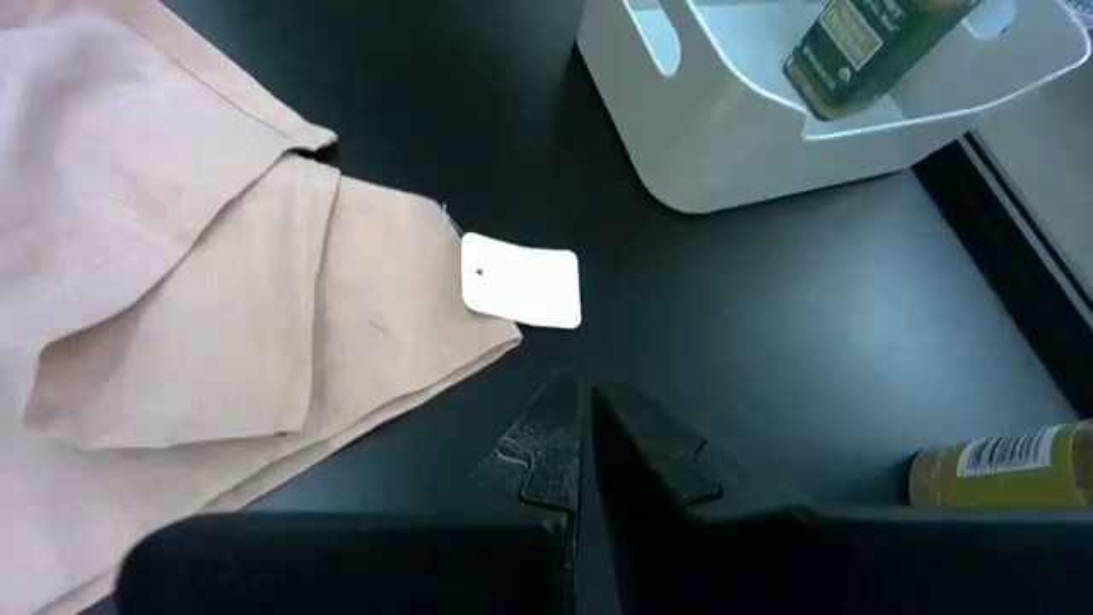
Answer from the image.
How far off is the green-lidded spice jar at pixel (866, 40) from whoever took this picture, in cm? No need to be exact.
Depth: 26cm.
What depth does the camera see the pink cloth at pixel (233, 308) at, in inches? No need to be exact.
I'd estimate 7in.
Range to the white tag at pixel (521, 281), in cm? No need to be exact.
Its depth is about 22cm.
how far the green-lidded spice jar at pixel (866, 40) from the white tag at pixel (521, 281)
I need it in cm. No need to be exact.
Looks like 20cm.
